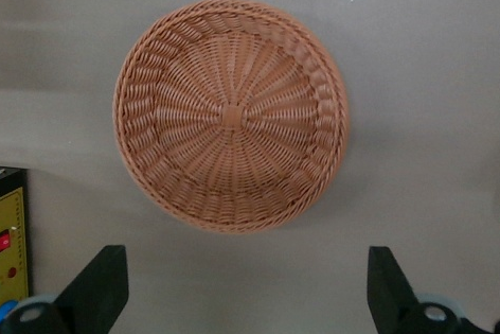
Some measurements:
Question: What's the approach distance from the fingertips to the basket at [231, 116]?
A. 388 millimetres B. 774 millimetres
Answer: A.

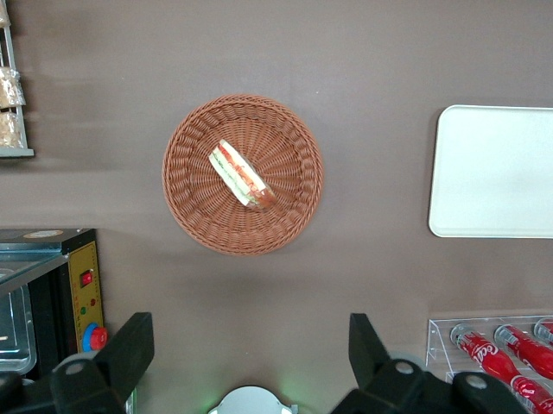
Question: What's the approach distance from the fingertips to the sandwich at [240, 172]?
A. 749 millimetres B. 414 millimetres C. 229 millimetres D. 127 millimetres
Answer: B.

